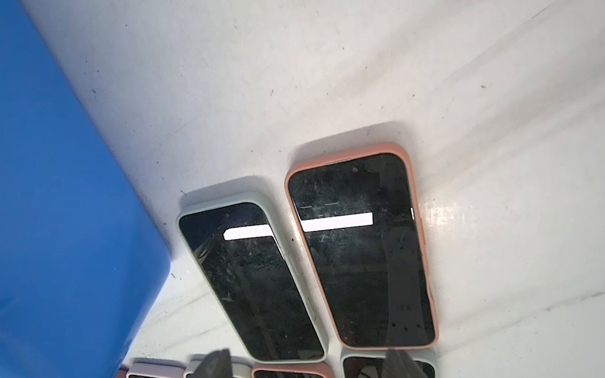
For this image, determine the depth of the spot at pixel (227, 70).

Roughly 17.5 centimeters.

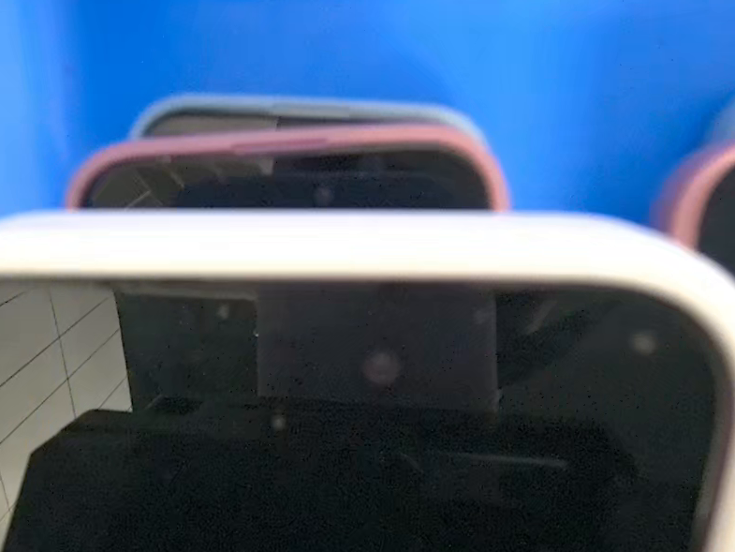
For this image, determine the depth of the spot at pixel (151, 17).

Roughly 13.2 centimeters.

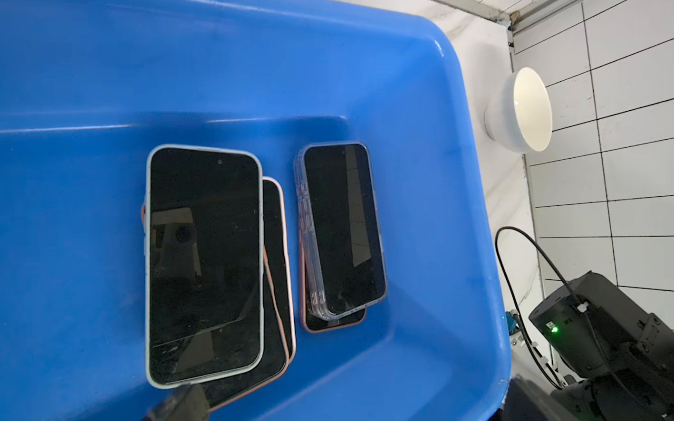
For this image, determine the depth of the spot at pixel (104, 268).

Roughly 22.4 centimeters.

